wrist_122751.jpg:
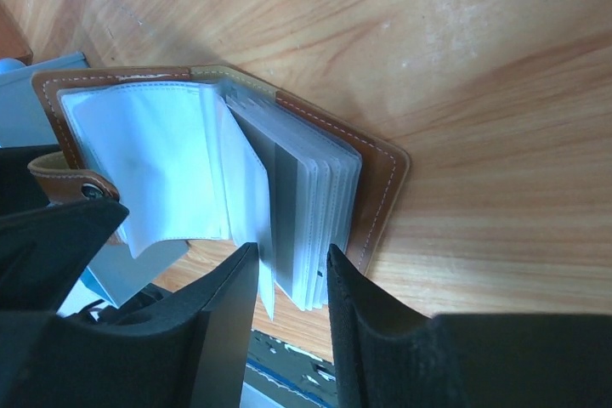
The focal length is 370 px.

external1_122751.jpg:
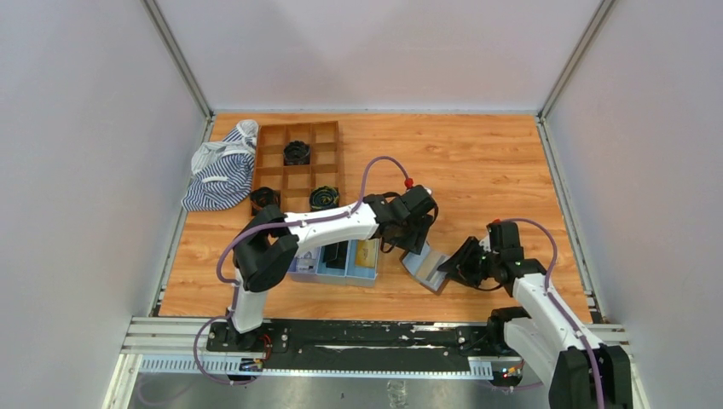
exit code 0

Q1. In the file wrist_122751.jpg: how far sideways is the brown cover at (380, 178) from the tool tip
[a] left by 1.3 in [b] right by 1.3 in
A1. b

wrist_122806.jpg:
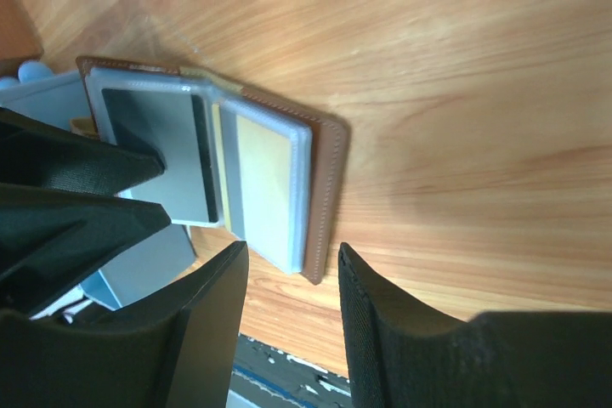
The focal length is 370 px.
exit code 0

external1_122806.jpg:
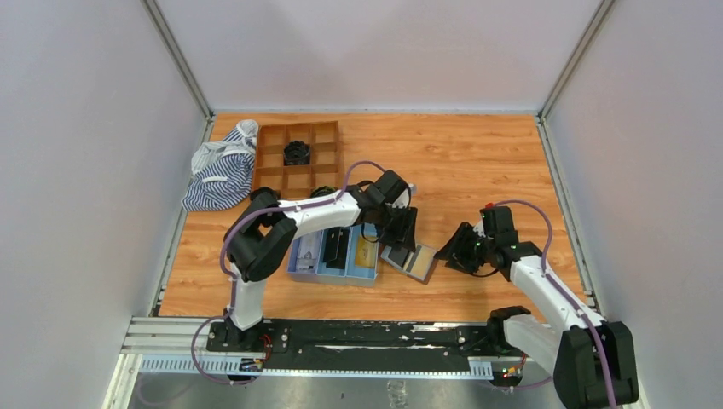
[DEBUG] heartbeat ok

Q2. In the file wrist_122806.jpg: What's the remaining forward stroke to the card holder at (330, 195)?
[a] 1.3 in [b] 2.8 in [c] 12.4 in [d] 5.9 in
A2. a

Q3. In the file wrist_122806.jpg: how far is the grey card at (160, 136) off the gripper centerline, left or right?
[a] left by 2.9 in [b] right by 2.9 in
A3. a

